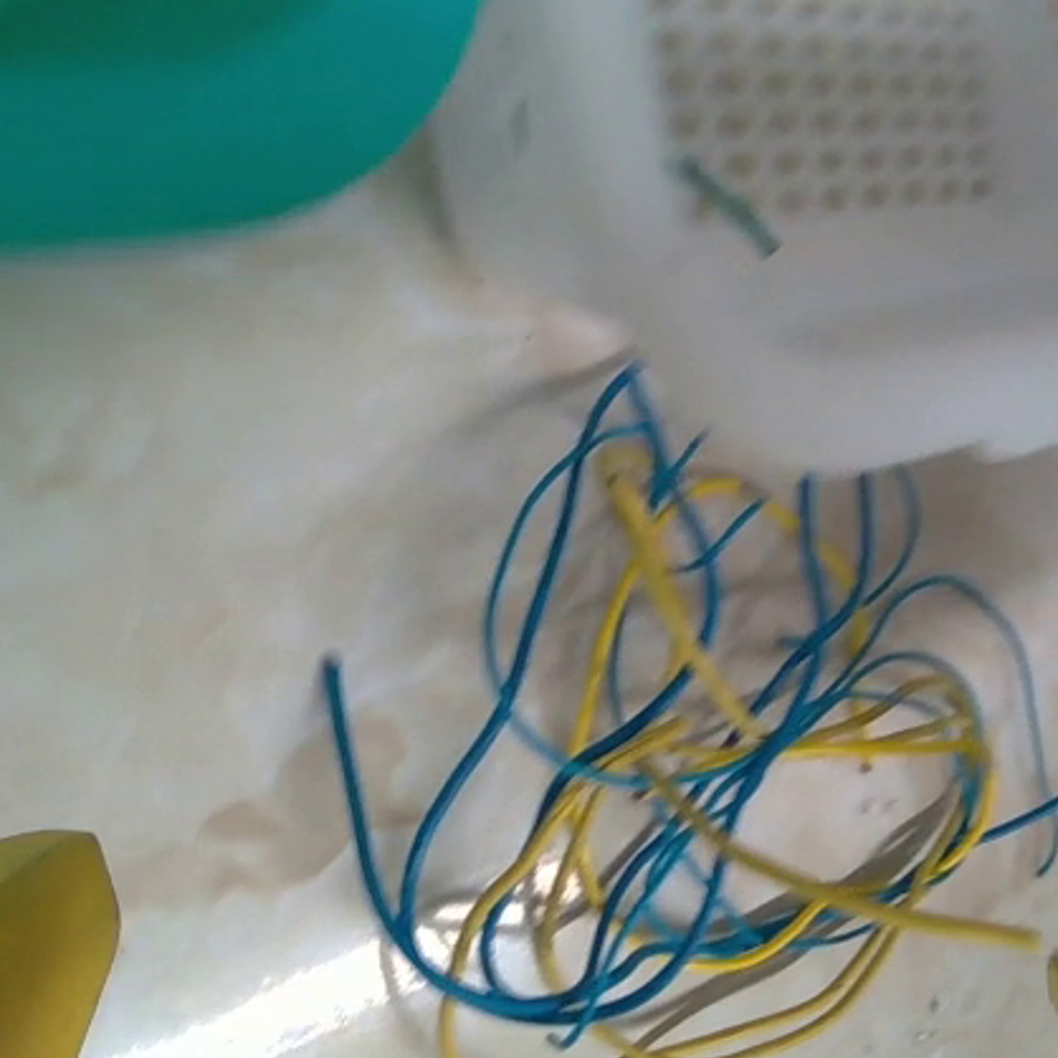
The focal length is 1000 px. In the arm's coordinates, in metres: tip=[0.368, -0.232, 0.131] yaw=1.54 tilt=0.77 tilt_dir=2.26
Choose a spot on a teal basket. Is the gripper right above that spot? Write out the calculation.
Teal basket: pixel (46, 77)
Where the gripper would land: (255, 720)
Offset right in the image ~ -0.047 m
Offset up in the image ~ 0.067 m
Image right, in the arm's axes = (cos(yaw), sin(yaw)) = (cos(1.54), sin(1.54)) = (0.031, 1.000)
Image up, in the arm's axes = (-sin(yaw), cos(yaw)) = (-1.000, 0.031)
Move = offset right * image right + offset up * image up = -0.047 * (0.031, 1.000) + 0.067 * (-1.000, 0.031) = (-0.068, -0.045) m
Goal = tip + move = (0.368, -0.232) + (-0.068, -0.045) = (0.300, -0.277) m
Distance to move = sqrt((-0.068)**2 + (-0.045)**2) = 0.082 m
Lined up (within 0.02 m)? 0.082 >= 0.02, so no
